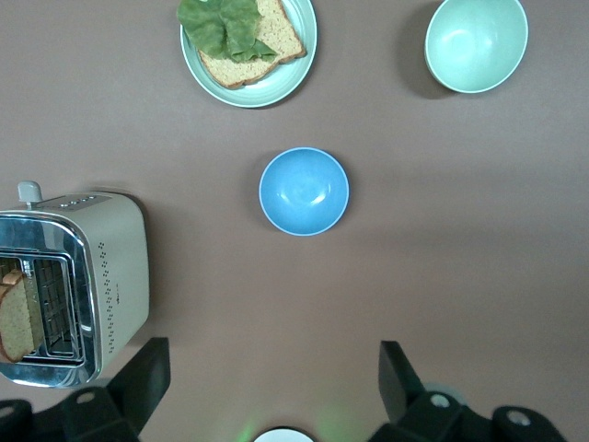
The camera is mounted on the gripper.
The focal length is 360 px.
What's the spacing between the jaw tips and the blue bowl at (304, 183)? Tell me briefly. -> It's 43.9 centimetres.
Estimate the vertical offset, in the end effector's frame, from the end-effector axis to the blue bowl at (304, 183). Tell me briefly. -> It's 9.2 centimetres up.
